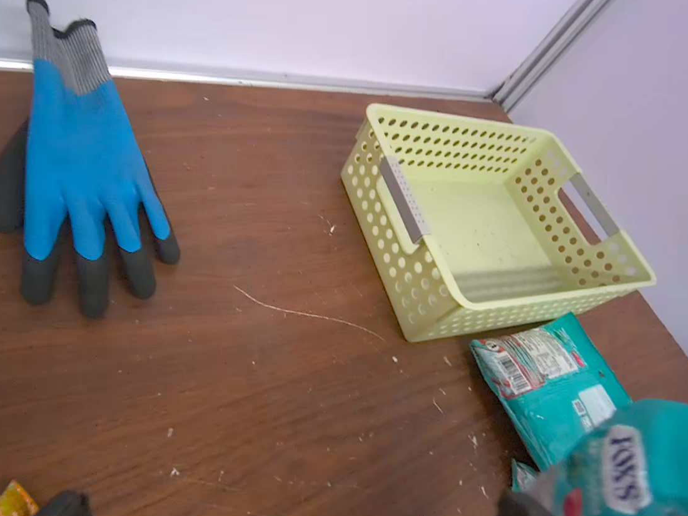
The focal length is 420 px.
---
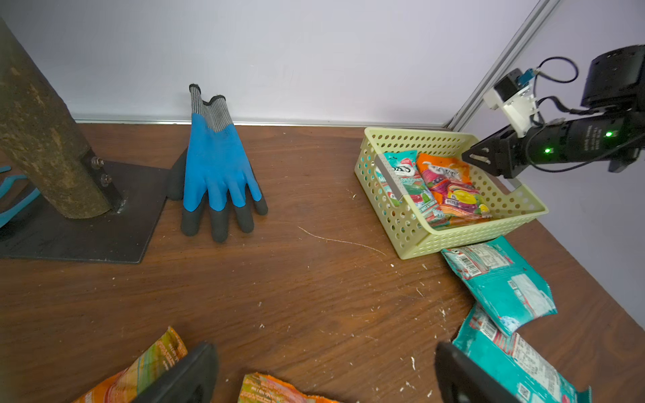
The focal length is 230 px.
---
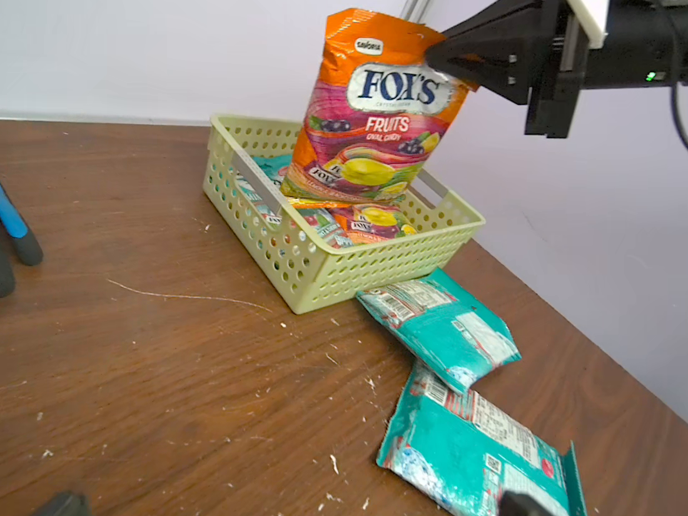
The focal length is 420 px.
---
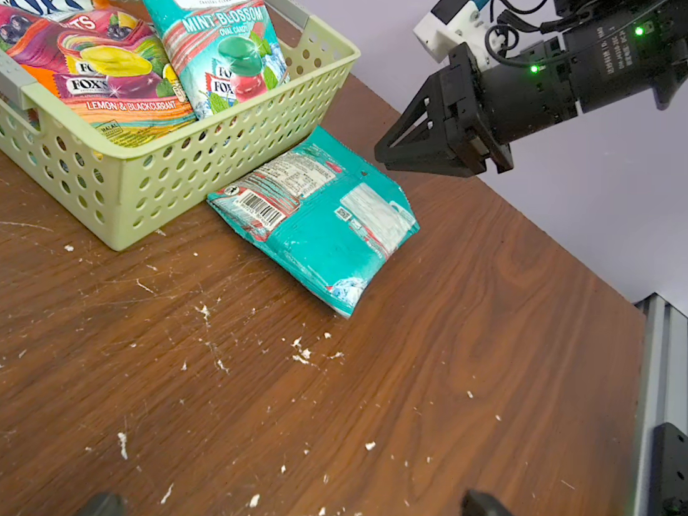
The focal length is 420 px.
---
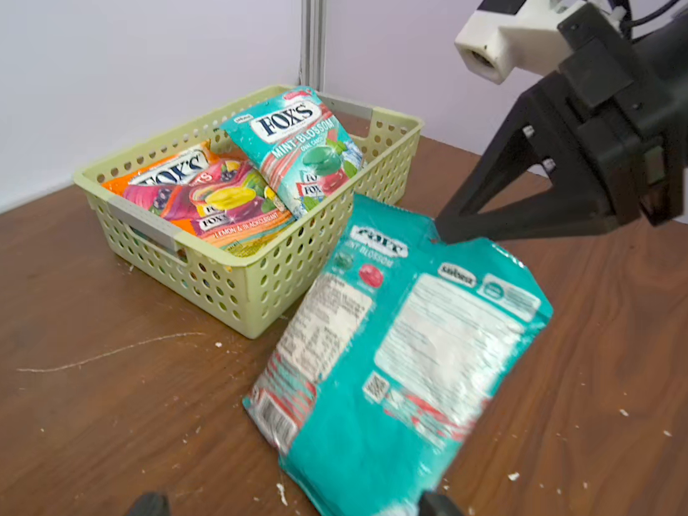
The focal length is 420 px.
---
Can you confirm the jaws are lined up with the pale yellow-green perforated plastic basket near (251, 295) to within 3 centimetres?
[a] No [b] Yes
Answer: a
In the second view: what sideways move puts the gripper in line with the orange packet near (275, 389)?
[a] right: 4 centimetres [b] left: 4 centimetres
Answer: b
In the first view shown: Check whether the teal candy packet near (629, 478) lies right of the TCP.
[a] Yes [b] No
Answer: a
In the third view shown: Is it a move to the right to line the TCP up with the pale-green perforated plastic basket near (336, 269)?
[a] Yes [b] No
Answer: a
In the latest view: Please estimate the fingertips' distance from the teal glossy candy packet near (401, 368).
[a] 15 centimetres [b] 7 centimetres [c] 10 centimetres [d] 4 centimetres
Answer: a
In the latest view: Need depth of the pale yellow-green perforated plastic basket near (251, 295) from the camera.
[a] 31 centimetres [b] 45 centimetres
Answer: a
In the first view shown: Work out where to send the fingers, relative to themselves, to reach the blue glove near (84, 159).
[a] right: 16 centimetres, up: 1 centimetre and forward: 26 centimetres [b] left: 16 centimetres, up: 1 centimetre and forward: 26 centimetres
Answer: b
